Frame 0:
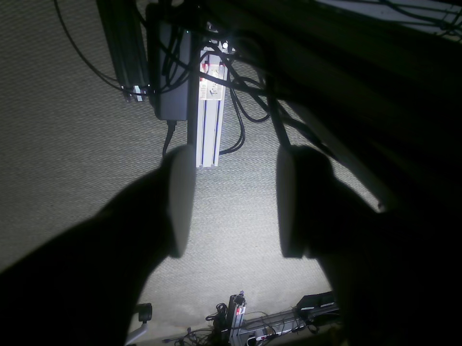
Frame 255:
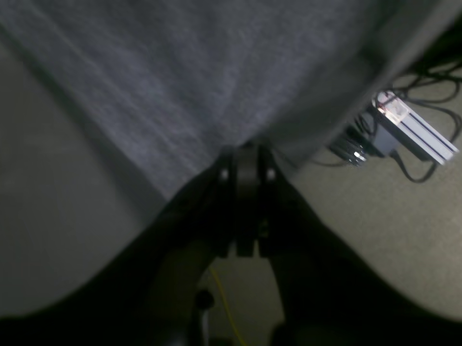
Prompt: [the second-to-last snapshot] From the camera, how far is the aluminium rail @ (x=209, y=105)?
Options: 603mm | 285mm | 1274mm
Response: 603mm

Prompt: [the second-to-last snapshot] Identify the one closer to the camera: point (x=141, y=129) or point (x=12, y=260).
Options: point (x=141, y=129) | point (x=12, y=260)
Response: point (x=141, y=129)

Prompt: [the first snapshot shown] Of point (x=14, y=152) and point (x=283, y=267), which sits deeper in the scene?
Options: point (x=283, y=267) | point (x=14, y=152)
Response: point (x=283, y=267)

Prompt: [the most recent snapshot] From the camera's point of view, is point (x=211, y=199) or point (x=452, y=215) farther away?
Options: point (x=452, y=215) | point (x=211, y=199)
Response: point (x=452, y=215)

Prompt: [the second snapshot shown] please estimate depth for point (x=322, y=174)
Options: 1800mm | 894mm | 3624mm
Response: 894mm

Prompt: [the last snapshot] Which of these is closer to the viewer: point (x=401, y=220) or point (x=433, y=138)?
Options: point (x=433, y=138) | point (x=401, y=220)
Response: point (x=433, y=138)

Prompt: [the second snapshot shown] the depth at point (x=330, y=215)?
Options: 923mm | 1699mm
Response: 923mm

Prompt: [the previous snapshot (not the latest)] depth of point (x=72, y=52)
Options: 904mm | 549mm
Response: 549mm

